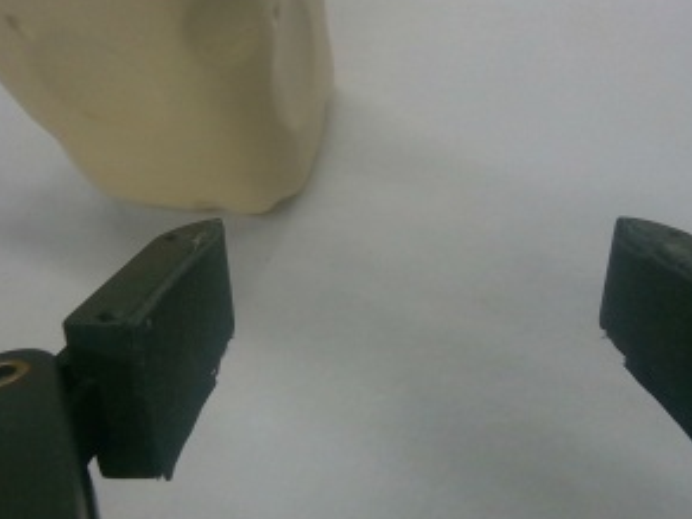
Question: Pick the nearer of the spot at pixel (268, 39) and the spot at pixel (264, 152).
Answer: the spot at pixel (268, 39)

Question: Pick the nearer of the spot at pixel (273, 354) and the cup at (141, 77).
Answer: the cup at (141, 77)

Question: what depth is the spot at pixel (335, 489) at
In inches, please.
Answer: 5.4 inches

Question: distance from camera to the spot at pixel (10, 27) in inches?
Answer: 4.8 inches

